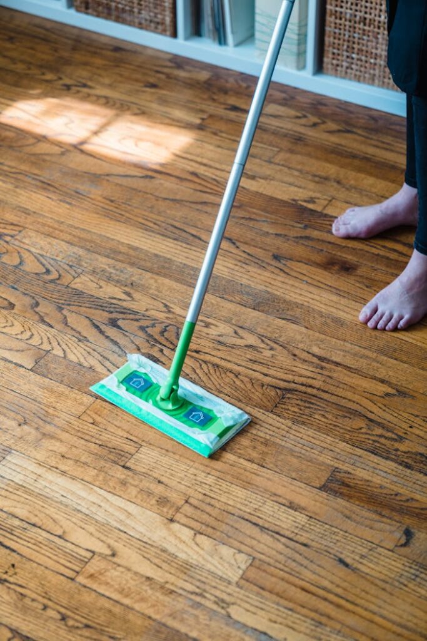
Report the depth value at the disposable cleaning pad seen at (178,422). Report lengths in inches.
90.2 inches

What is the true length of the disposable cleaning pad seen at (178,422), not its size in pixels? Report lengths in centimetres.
24.0 centimetres

